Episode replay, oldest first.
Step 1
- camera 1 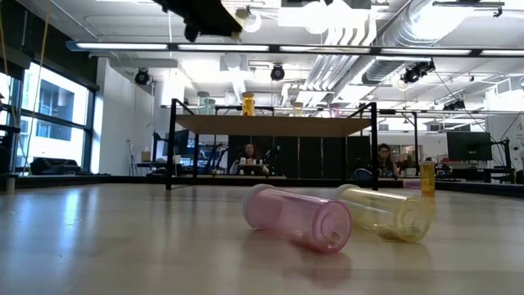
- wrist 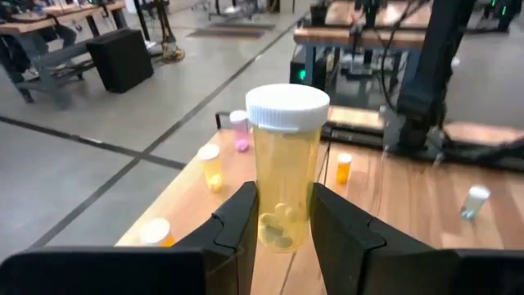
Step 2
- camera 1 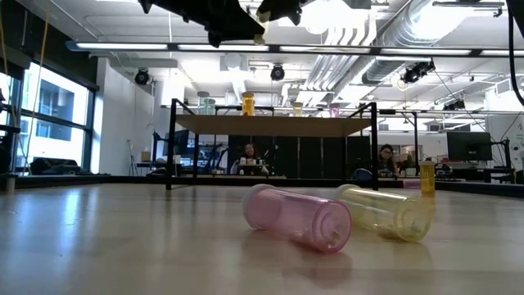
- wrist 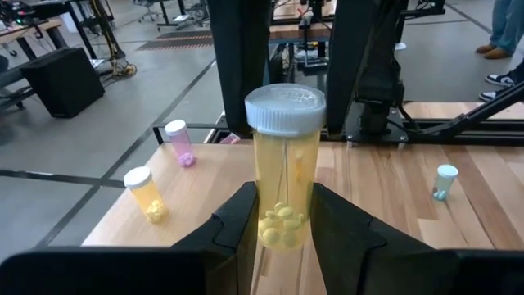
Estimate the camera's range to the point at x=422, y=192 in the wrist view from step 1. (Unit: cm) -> 51.5 cm
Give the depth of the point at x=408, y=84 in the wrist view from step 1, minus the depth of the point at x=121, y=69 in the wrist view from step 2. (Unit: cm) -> -288.9 cm
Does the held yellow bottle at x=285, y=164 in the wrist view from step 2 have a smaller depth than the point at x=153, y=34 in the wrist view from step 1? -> Yes
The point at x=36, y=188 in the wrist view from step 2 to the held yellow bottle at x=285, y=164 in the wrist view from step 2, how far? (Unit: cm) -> 245.9 cm
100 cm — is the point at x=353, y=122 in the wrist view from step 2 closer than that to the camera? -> Yes
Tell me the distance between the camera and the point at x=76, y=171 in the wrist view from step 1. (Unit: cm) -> 193.0 cm
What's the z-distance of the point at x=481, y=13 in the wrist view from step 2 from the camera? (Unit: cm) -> 381.7 cm
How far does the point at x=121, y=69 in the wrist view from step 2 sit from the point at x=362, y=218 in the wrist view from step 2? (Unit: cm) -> 400.0 cm
